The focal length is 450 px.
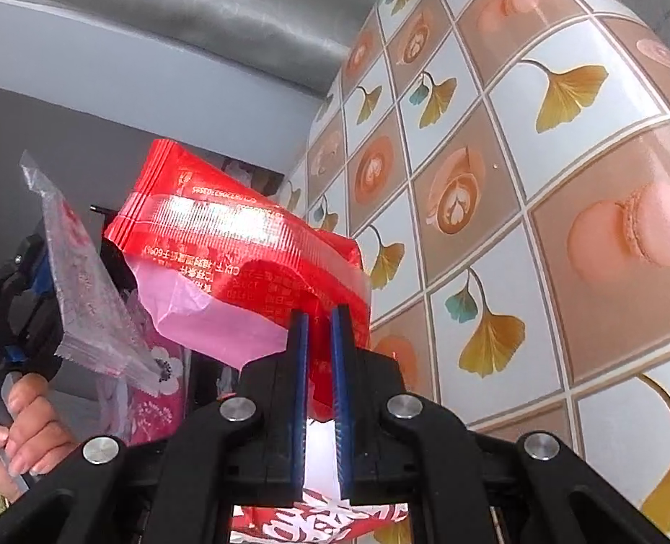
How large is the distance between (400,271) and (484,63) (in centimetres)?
16.4

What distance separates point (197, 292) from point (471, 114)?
0.790ft

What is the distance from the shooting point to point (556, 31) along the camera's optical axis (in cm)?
22.1

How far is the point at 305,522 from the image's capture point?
195 mm

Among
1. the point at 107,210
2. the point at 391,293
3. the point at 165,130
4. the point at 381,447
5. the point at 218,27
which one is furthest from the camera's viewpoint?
the point at 107,210

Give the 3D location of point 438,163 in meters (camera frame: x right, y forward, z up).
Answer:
(0.076, 0.312, 0.078)

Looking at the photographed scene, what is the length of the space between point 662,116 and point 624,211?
0.180ft

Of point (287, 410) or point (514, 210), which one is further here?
point (514, 210)

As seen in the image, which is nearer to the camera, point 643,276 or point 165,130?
point 643,276

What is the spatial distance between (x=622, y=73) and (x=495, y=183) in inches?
3.97

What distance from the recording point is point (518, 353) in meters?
0.21

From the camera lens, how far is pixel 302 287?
118mm

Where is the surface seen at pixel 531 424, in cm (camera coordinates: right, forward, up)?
(9.3, 18.8, -7.4)

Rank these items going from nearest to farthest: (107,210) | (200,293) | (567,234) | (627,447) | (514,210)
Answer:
(200,293) → (627,447) → (567,234) → (514,210) → (107,210)

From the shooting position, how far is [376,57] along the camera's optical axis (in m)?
0.46

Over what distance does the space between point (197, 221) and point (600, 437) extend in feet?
0.57

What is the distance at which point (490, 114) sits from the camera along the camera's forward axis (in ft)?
0.86

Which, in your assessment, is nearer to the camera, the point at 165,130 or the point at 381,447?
the point at 381,447

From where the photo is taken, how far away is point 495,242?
0.794ft

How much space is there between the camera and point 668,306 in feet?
0.45

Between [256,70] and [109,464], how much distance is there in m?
0.97

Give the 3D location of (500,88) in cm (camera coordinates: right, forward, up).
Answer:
(10.9, 25.6, 11.5)

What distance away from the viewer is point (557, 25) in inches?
8.72
